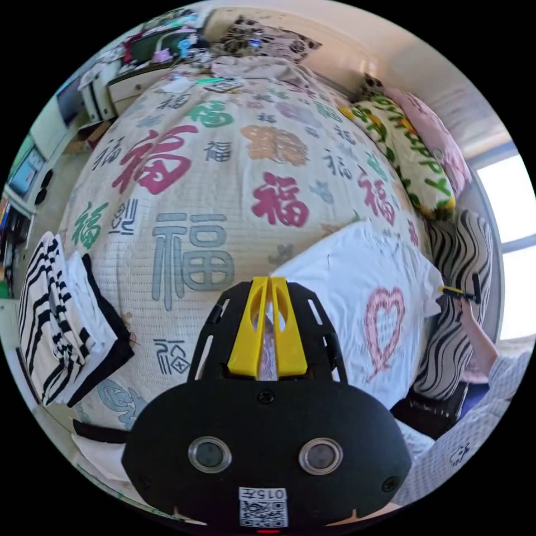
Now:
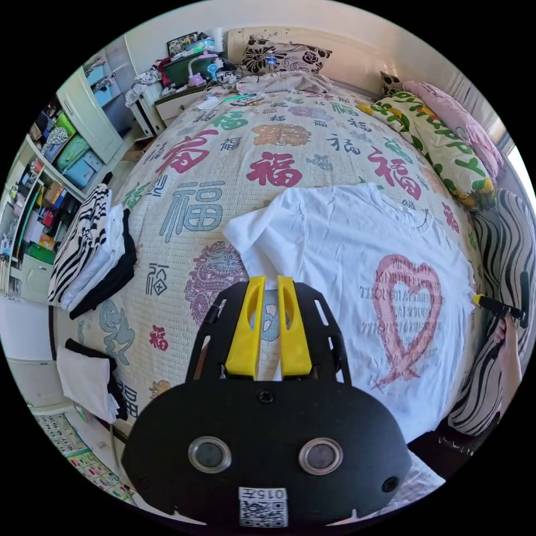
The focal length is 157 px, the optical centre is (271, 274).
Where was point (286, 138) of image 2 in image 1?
[284, 153]
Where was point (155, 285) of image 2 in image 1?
[173, 363]
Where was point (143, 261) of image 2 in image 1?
[141, 336]
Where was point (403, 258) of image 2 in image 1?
[383, 289]
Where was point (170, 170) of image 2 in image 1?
[139, 191]
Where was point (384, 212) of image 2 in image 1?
[373, 249]
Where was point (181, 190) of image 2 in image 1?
[164, 225]
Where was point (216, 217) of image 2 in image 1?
[227, 270]
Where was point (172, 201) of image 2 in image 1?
[155, 246]
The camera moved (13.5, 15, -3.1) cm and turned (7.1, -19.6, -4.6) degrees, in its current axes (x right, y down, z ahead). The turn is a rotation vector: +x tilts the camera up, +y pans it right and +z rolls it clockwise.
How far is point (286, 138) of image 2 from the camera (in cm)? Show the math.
Match in image 1: (284, 153)
Lens distortion: too large to triangulate
Estimated depth ≈ 38.1 cm
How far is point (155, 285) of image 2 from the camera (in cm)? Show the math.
Match in image 1: (173, 363)
Lens distortion: too large to triangulate
Estimated depth ≈ 27.5 cm
